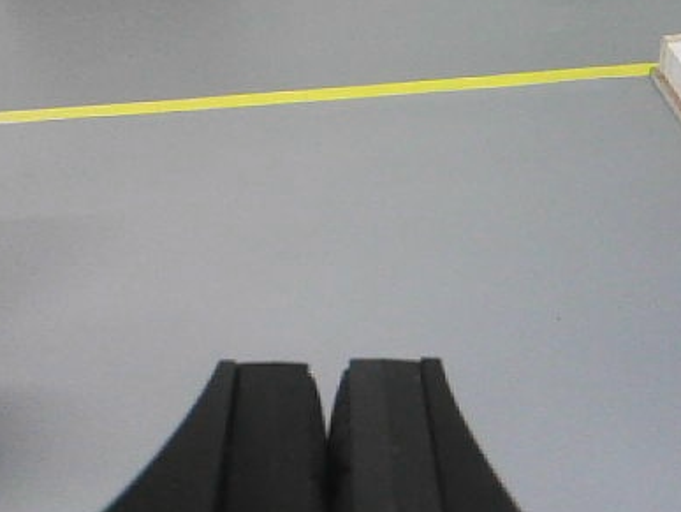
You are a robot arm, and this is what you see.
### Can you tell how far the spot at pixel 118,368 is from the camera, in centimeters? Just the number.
135

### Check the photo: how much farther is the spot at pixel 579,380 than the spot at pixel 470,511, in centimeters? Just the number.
115

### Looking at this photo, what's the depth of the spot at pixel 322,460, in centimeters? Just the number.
12

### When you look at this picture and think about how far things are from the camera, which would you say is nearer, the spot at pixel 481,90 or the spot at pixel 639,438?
spot at pixel 639,438

